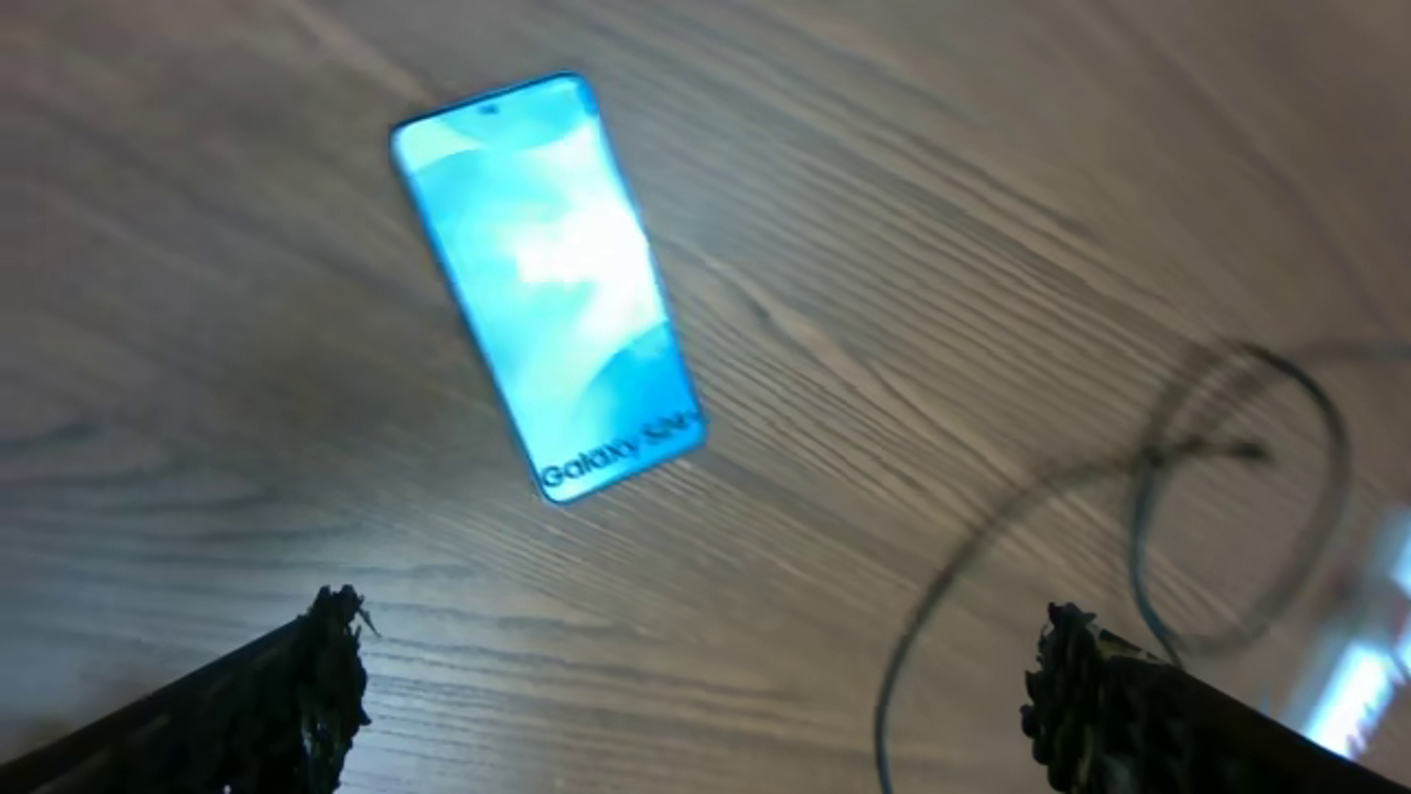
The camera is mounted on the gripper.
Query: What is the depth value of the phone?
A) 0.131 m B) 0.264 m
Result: B
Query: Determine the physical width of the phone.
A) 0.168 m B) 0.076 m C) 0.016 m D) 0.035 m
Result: B
